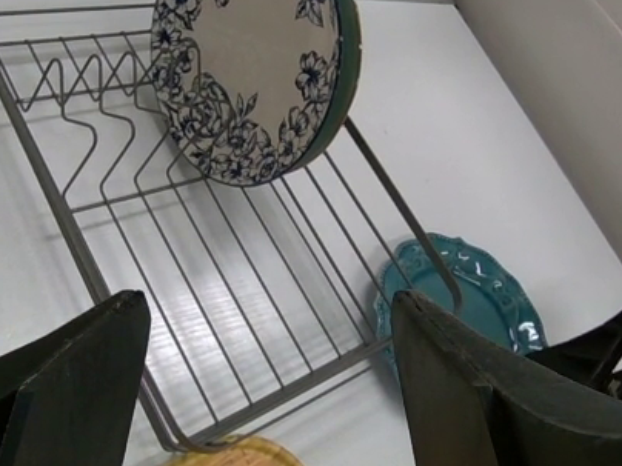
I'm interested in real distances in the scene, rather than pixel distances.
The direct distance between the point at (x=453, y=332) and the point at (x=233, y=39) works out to 42.2 cm.
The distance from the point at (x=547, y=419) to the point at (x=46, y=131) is 50.7 cm.
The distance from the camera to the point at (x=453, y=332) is 11.1 cm.
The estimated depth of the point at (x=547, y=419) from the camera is 6.7 cm.
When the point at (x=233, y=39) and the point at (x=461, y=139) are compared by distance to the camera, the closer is the point at (x=233, y=39).
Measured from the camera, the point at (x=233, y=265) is 51.4 cm away.
